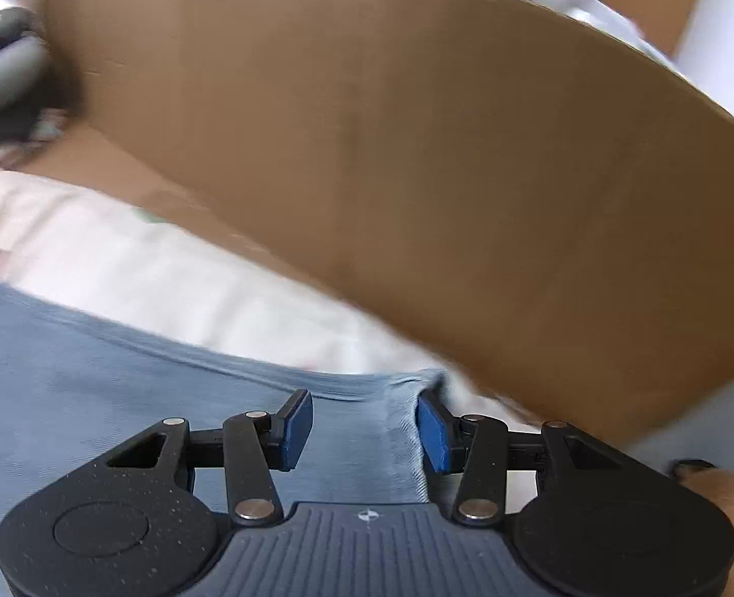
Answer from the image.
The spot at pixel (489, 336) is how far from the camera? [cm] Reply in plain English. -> Around 20.9 cm.
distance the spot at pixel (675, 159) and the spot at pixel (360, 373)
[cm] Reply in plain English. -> That's roughly 18.1 cm.
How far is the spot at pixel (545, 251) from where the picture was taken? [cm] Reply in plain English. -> It's roughly 15.3 cm from the lens.
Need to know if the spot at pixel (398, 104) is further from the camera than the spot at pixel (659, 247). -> Yes.
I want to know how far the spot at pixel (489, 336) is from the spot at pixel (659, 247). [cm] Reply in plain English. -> Close to 11.2 cm.
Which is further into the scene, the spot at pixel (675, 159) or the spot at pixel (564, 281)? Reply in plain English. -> The more distant is the spot at pixel (564, 281).
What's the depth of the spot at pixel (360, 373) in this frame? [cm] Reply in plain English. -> The spot at pixel (360, 373) sits about 20.5 cm away.
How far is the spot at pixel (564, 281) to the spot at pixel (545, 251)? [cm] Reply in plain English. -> It's about 1.7 cm.
